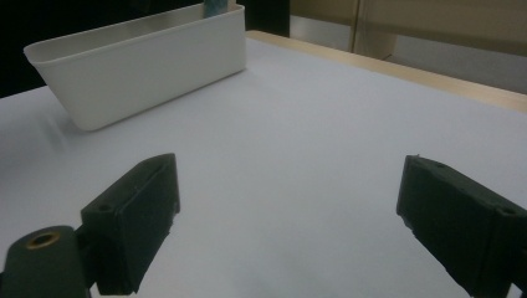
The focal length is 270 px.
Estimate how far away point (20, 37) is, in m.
0.528
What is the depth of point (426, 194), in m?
0.084
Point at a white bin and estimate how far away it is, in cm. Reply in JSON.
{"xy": [116, 68], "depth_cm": 31.4}
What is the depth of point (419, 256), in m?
0.186
